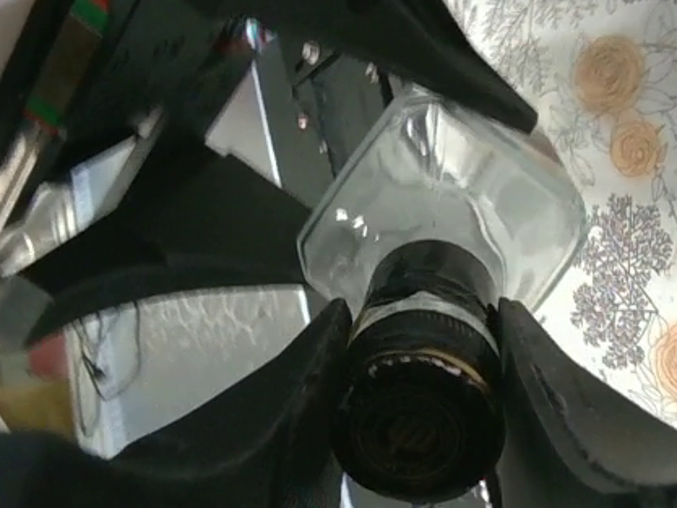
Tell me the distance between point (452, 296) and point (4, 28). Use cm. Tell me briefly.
Somewhere around 9.2 cm.

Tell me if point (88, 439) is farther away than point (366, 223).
yes

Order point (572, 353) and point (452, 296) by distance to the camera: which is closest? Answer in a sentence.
Point (452, 296) is in front.

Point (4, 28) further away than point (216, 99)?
no

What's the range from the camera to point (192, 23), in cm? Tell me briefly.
Looks like 15.6 cm.

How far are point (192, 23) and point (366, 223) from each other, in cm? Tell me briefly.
approx 6.9 cm

